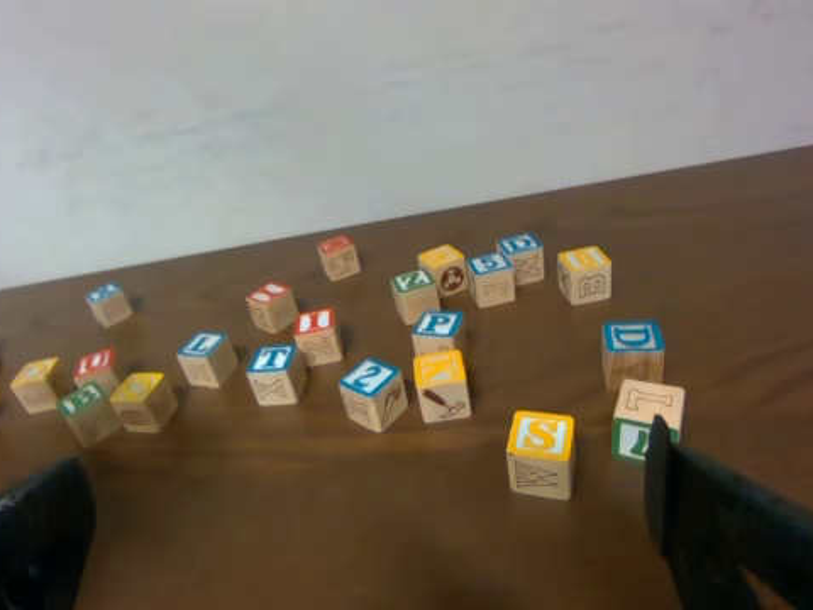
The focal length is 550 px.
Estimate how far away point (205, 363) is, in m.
0.404
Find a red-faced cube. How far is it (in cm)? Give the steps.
Location: (317, 336)
Edge pixels: (312, 313), (322, 363)
Size in pixels = √((322 - 312)² + (363 - 313)²) = 51 px
Actual size ≈ 3.8 cm
Distance = focal length · actual size / size in pixels = 550 · 3.8 / 51 = 41.0 cm
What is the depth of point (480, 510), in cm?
28.0
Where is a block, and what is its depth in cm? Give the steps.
Location: (542, 431)
Edge pixels: (537, 495), (545, 414)
Size in pixels = √((545 - 537)² + (495 - 414)²) = 81 px
Actual size ≈ 4.1 cm
Distance = focal length · actual size / size in pixels = 550 · 4.1 / 81 = 27.8 cm
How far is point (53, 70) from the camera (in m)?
0.558
